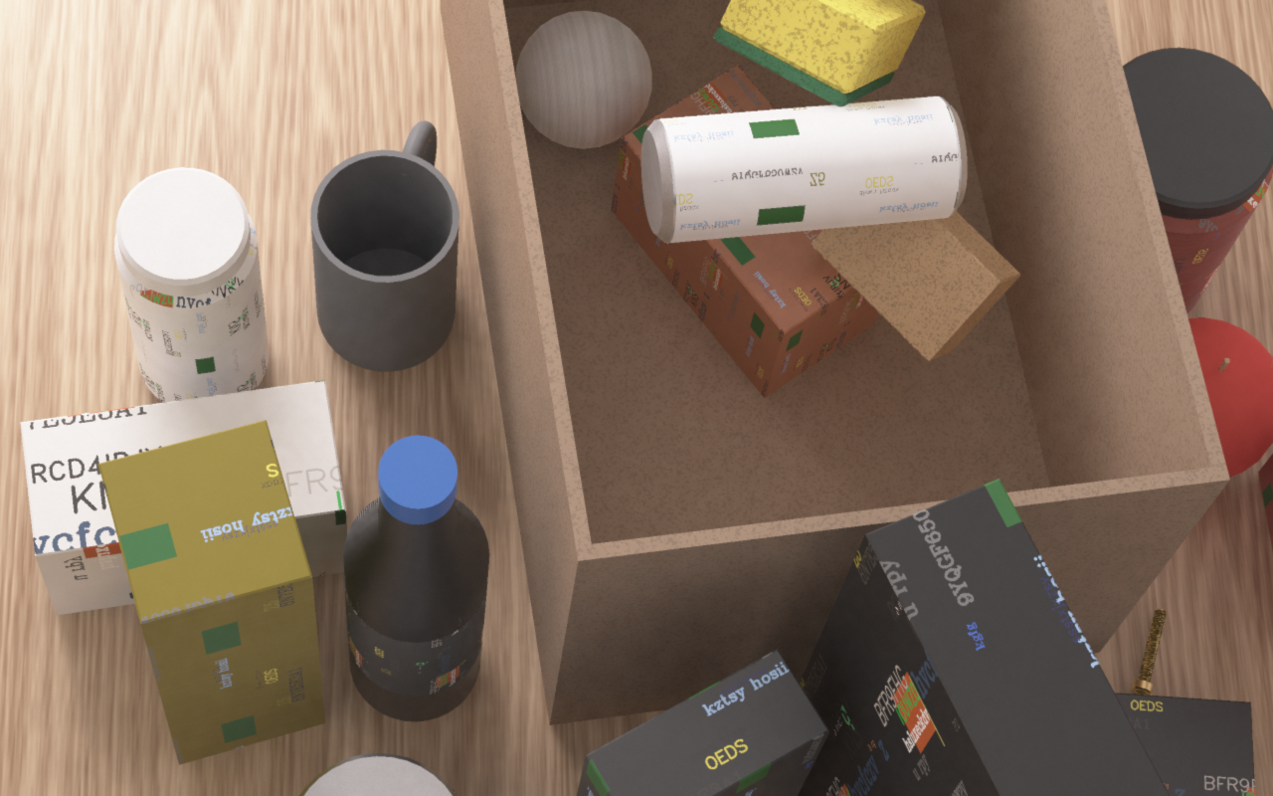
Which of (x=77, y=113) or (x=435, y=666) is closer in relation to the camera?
(x=435, y=666)

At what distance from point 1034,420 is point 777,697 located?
31.7 cm

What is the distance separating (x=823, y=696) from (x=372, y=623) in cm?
18.8

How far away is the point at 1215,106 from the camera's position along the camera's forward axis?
1.242m

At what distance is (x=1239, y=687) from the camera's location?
1280 millimetres

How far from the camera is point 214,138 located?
53.18 inches

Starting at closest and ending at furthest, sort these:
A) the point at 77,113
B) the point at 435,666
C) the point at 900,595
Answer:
the point at 900,595 < the point at 435,666 < the point at 77,113

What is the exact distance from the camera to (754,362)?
4.263 ft

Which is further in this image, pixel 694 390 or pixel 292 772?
pixel 694 390

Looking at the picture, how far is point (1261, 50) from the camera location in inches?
55.86

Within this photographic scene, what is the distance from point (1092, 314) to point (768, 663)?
0.254 meters

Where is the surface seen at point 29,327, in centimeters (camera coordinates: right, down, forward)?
(-28.9, -3.3, 130.3)

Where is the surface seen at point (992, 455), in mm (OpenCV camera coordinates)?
(170, 27, 1313)

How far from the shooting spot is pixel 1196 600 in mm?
1295

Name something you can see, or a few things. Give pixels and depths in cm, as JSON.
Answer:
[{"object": "jar", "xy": [192, 286], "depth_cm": 116.6}, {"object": "mug", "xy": [386, 238], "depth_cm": 132.0}]

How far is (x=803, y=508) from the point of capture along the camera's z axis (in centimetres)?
129.5

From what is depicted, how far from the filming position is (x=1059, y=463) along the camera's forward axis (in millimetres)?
1289

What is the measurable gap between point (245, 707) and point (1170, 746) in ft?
1.359
